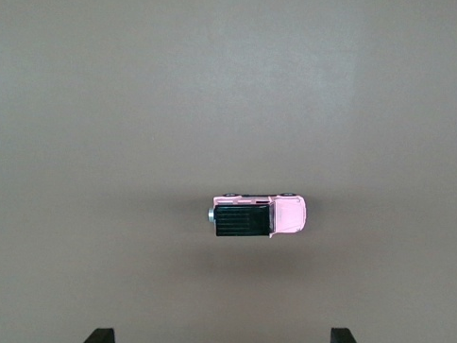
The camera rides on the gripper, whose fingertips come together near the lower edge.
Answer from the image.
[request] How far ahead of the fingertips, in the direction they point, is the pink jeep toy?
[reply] 12.0 inches
